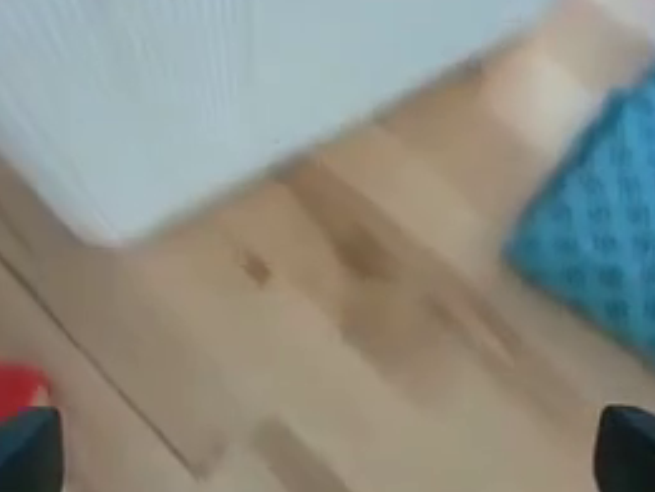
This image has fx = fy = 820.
Depth estimate for the point at x=285, y=1, please.
A: 270 millimetres
B: 128 millimetres
A
How far off is the point at x=500, y=142 from whoever took this picture?
A: 1391 millimetres
B: 746 millimetres
C: 401 millimetres
D: 215 millimetres
C
Quick one: depth of the point at x=384, y=36?
A: 335 millimetres
B: 629 millimetres
C: 178 millimetres
A
Not the pixel distance, the real one: how far is the point at x=311, y=293 from the point at x=384, y=36?
A: 57 millimetres
B: 113 millimetres
B
How far back from the lens is the point at x=301, y=379?
A: 1409 millimetres
B: 353 millimetres
C: 705 millimetres
B
